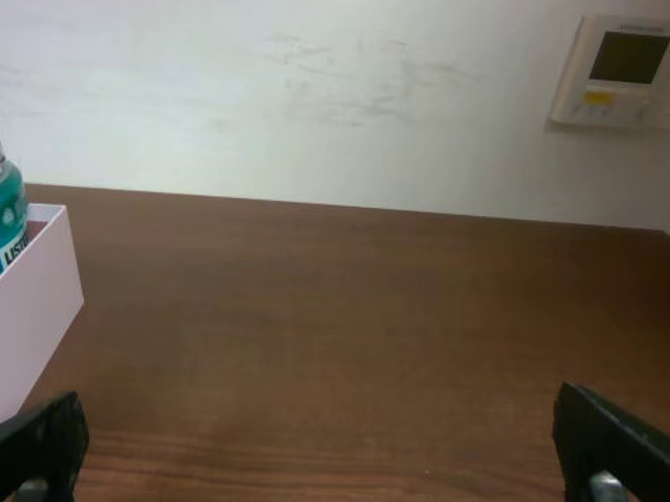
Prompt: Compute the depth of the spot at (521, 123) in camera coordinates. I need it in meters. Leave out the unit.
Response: 0.601

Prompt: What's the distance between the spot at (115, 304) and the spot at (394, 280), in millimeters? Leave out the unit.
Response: 272

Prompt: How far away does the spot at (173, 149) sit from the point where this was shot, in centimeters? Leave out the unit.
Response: 57.7

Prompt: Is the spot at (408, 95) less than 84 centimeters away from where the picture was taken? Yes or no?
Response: yes

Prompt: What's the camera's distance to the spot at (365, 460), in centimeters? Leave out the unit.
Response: 28.4

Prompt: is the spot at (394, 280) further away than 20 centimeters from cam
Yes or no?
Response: yes

